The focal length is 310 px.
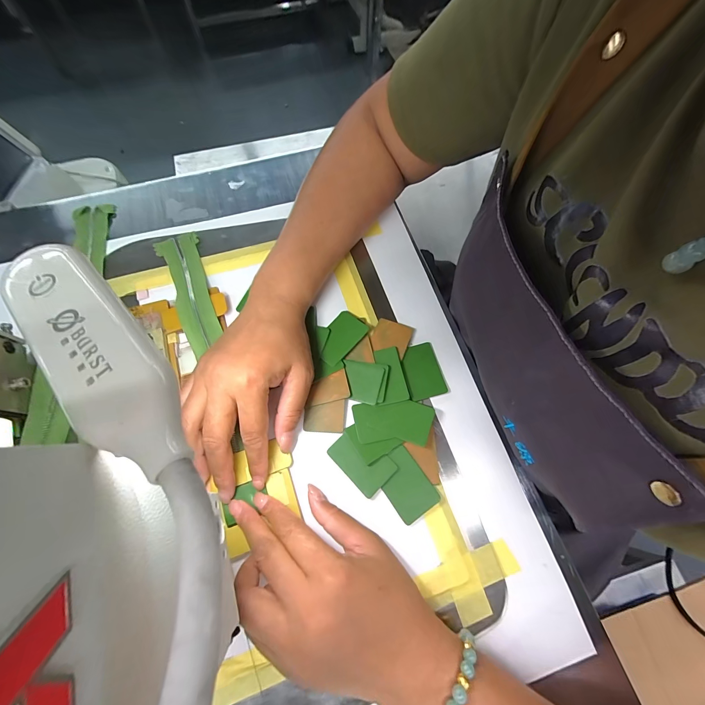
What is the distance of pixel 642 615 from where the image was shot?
0.36m

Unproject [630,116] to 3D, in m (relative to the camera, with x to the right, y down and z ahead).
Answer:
(0.142, -0.121, 0.157)

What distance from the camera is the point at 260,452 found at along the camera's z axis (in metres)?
0.23

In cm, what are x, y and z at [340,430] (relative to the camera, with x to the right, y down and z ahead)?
(-1.1, 6.8, 26.6)

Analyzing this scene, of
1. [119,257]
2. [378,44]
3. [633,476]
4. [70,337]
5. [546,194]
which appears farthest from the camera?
[378,44]

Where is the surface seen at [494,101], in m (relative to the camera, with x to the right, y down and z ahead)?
(0.104, -0.184, 0.225)

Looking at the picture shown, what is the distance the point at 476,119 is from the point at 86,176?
0.61m

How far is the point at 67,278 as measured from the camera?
0.11 m

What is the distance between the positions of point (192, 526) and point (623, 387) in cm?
21.5

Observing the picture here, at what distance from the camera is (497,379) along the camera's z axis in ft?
0.79

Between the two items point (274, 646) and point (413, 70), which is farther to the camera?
point (413, 70)

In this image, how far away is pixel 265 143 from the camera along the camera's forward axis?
2.545ft

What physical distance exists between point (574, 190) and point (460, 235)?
1.747 ft

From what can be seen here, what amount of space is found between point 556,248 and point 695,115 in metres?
0.08

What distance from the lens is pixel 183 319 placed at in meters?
0.29

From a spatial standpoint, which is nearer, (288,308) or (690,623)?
(288,308)

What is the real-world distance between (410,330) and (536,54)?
0.668 feet

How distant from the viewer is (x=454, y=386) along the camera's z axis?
282mm

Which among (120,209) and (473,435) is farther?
(120,209)

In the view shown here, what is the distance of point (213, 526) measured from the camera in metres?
0.07

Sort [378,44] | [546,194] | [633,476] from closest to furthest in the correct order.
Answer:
[633,476] < [546,194] < [378,44]

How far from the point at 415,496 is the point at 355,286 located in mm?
203

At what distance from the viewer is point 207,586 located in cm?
6.0
